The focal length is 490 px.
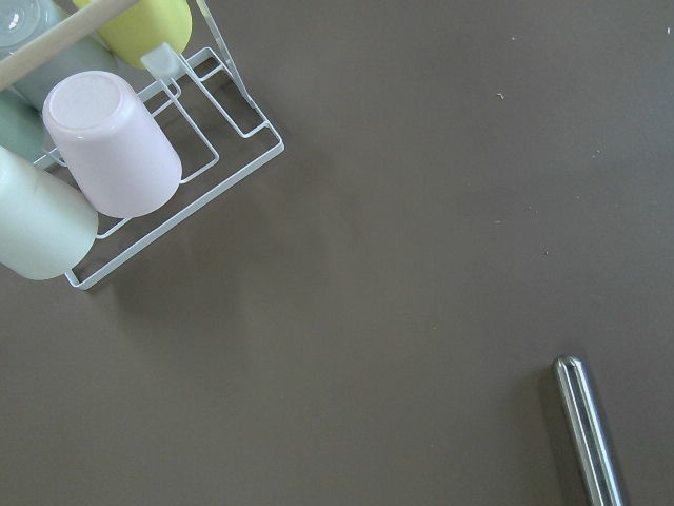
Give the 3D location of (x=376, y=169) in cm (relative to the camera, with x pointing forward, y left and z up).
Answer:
(45.3, -3.6, 8.0)

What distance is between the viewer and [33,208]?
0.320 metres

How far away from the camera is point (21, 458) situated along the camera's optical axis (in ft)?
1.356

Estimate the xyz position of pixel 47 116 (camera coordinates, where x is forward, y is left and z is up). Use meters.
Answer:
(0.302, 0.179, 0.086)

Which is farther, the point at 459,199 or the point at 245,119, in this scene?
the point at 245,119

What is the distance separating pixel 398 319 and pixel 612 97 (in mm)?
288

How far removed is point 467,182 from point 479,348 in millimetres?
147

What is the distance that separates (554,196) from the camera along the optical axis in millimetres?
436

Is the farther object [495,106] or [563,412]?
[495,106]

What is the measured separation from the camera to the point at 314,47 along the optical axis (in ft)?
1.596

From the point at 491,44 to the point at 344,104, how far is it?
154mm

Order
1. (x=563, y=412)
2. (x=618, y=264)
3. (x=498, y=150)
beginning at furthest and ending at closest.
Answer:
1. (x=498, y=150)
2. (x=618, y=264)
3. (x=563, y=412)

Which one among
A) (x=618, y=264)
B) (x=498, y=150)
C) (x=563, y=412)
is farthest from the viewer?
(x=498, y=150)

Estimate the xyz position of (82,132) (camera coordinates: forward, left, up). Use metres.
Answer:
(0.300, 0.156, 0.076)

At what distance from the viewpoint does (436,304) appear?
421mm

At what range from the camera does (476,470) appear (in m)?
0.388

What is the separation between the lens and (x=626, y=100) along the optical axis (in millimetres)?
452

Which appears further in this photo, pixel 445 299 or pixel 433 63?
pixel 433 63

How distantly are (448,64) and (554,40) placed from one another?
10.5cm

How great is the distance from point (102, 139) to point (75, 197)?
2.82 inches

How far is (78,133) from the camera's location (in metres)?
0.300

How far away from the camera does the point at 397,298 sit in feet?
1.390

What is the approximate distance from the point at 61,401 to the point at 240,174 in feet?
0.826
